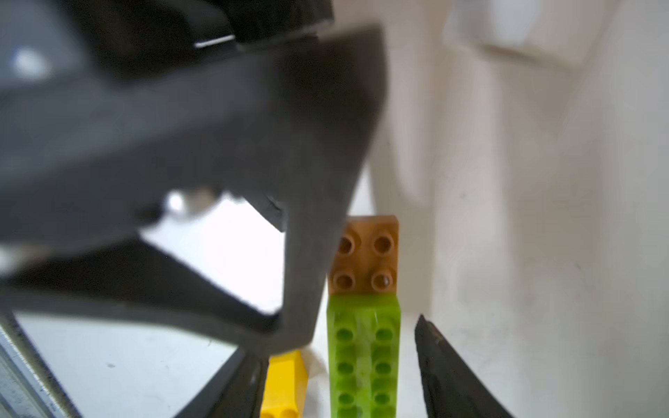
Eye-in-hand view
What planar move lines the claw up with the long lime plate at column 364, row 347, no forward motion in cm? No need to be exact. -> 1 cm right / 1 cm down
